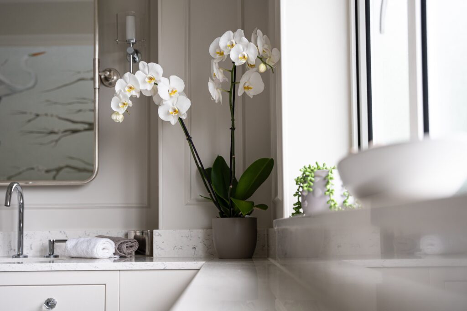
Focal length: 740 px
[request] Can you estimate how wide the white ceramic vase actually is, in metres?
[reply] 0.09 m
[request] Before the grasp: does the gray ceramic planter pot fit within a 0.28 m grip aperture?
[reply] Yes
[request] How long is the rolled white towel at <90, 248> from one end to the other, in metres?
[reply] 0.16 m
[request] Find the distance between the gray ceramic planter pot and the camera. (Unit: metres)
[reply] 2.24 m
